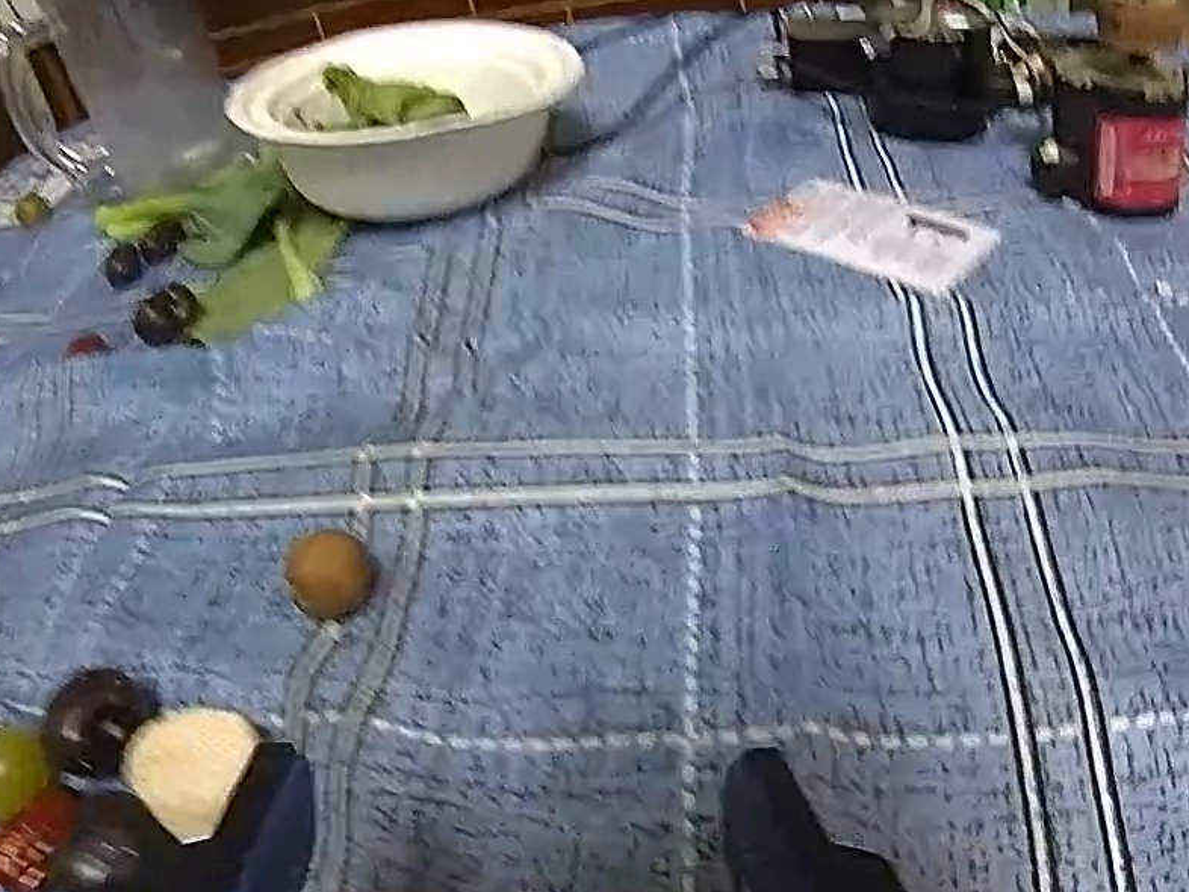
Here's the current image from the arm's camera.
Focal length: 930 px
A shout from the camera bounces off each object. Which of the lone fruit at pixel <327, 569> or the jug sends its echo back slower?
the jug

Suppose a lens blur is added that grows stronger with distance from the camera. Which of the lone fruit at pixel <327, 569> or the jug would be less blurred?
the lone fruit

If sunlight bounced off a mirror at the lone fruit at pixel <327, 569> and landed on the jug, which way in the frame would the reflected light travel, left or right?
left

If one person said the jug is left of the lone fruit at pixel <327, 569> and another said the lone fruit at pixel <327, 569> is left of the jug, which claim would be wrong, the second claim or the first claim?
the second claim

